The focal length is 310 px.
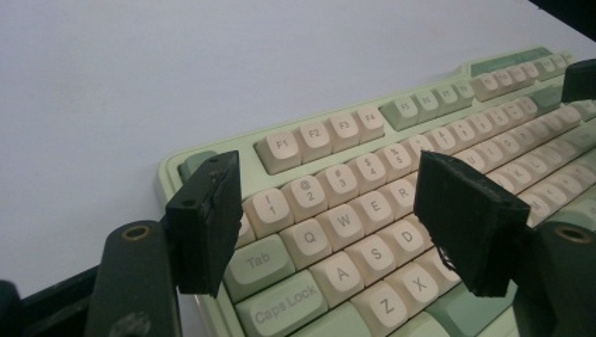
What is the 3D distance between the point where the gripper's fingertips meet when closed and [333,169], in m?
0.04

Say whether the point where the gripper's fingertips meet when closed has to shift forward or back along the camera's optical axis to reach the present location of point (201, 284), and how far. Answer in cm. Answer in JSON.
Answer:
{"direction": "back", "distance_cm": 3.7}

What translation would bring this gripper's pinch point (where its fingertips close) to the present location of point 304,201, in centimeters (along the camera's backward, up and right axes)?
(-2.3, -1.3, -0.7)

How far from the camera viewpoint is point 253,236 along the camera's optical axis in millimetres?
126

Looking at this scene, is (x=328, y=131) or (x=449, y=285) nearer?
(x=449, y=285)

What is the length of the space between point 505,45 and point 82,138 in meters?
0.42

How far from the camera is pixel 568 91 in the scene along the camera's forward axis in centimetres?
18.8

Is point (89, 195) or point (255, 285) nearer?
point (255, 285)

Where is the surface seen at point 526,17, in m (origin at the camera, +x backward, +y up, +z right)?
(-0.413, 0.207, 0.312)

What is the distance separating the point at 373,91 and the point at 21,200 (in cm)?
23.5

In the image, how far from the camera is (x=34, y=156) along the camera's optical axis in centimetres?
16.1

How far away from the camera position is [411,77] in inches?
10.81

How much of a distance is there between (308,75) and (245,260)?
0.569 ft

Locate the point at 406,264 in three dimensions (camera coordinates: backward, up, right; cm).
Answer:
(-13.6, -4.3, 4.9)

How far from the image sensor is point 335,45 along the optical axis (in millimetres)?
281

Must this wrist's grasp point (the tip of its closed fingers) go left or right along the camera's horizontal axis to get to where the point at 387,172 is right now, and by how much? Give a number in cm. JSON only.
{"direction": "right", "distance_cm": 3.7}

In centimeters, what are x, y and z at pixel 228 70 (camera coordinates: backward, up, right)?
(-23.1, 7.4, -5.3)

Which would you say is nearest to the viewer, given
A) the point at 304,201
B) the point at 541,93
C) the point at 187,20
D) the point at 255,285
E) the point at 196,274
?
the point at 196,274

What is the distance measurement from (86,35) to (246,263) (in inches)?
8.69

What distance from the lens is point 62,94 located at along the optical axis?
0.19 metres

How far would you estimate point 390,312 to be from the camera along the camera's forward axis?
0.12 meters

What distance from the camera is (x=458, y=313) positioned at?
12.5cm

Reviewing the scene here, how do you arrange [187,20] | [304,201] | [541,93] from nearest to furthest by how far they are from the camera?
1. [304,201]
2. [541,93]
3. [187,20]

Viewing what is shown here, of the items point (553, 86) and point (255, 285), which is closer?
point (255, 285)

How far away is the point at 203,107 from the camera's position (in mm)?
205

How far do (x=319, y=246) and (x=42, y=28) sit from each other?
9.99 inches

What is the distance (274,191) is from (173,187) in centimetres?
4.3
